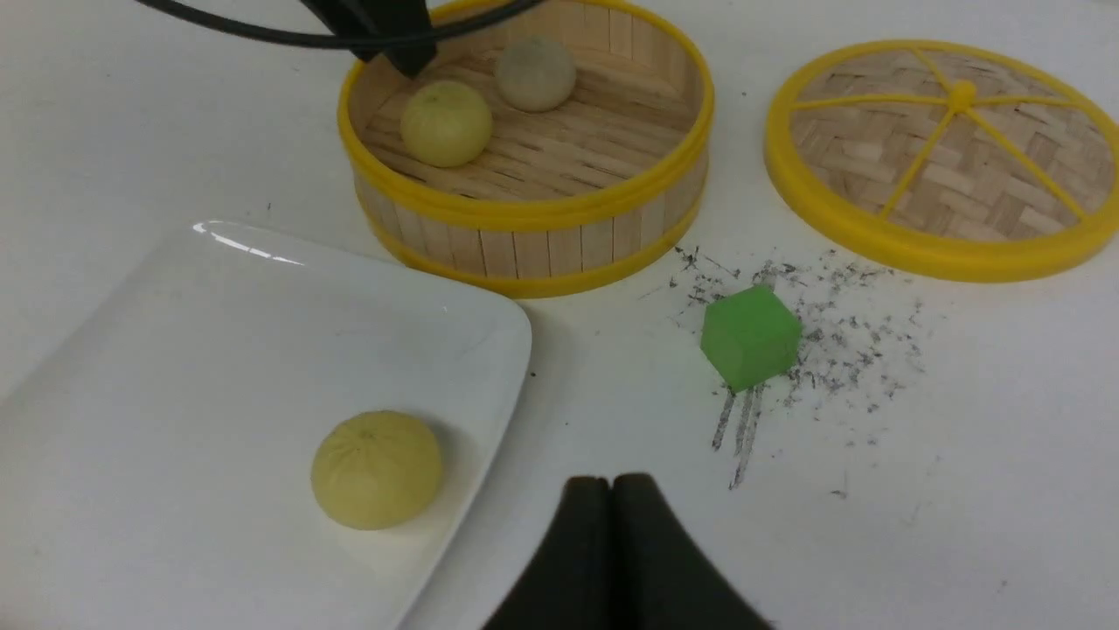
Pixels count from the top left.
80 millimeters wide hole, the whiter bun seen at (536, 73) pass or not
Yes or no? yes
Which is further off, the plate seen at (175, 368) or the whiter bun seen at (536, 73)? whiter bun
